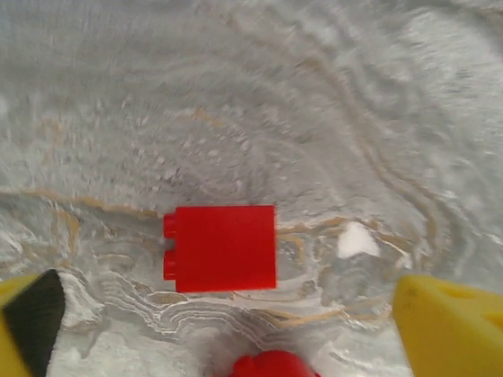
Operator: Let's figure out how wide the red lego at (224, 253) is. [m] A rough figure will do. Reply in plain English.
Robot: The red lego at (224, 253): about 0.03 m.
